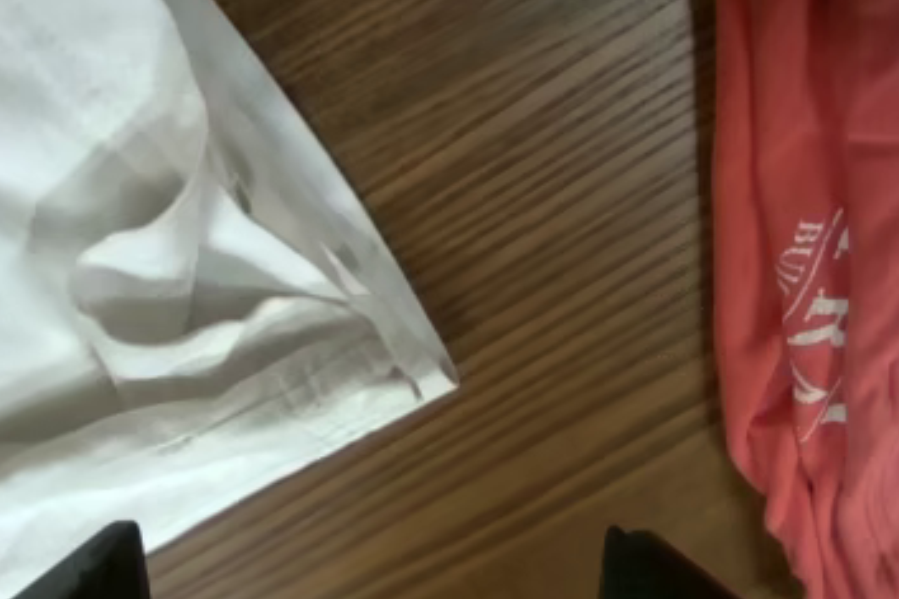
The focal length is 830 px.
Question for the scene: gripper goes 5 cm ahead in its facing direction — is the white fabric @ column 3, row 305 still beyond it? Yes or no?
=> Yes.
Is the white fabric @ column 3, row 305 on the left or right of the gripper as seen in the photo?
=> Should be left.
